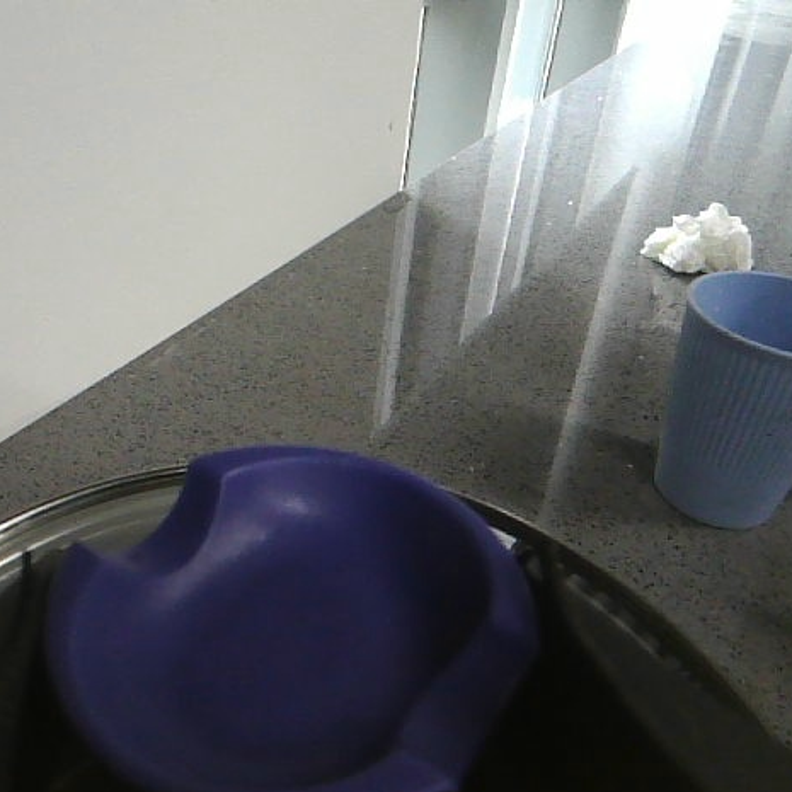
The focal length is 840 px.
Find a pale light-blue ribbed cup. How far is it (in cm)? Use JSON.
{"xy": [755, 384], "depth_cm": 34.8}
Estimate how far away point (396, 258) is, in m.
0.646
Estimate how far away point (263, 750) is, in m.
0.103
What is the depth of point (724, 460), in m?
0.376
